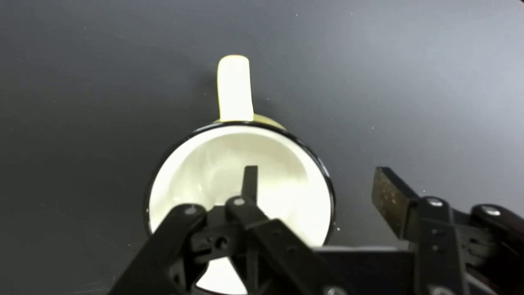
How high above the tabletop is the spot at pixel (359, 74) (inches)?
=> 0.0
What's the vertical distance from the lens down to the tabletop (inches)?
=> 8.9
